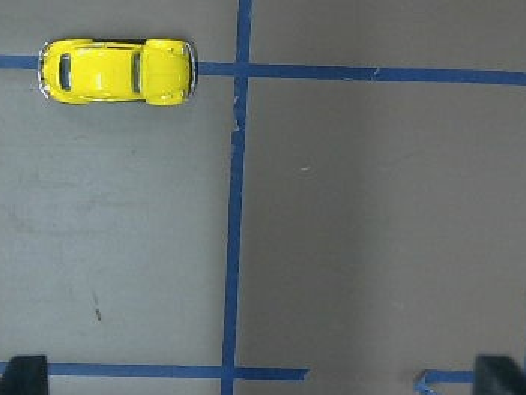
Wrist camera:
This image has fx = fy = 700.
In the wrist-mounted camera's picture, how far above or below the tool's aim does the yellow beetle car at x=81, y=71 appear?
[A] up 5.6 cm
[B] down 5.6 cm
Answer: A
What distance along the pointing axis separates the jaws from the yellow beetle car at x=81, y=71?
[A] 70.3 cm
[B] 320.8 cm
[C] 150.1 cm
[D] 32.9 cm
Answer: D
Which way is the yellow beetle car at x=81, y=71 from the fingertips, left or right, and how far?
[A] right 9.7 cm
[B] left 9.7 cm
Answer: B
